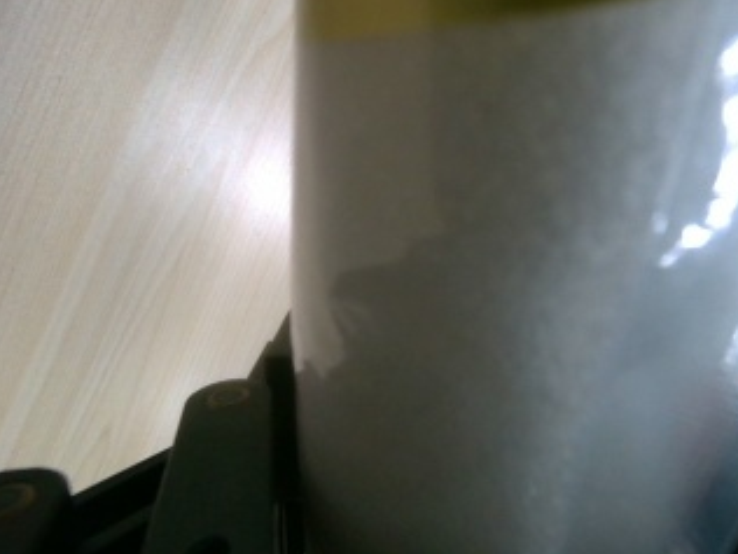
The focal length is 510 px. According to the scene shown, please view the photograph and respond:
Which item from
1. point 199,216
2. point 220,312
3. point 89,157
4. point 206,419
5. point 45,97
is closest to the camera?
point 206,419

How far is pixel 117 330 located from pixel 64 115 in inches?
4.05

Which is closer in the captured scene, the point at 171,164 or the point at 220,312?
the point at 171,164

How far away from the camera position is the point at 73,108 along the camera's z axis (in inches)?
6.82

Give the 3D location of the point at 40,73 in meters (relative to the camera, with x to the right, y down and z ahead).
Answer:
(-0.098, -0.061, 0.159)

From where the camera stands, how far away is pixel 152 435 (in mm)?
302

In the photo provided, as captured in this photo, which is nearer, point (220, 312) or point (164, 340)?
point (164, 340)

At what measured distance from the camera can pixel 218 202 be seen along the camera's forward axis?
0.272m

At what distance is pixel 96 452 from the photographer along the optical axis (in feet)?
0.854

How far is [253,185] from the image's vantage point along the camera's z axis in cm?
29.9

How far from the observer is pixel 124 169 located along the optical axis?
20.4cm

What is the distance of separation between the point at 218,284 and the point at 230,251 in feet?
0.067

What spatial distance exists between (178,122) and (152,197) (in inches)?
1.32

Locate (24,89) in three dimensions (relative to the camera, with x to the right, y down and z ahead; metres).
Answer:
(-0.101, -0.055, 0.156)

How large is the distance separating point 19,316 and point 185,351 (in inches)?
4.62

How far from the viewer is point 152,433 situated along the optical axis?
0.301 metres

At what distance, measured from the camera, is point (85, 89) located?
0.572ft
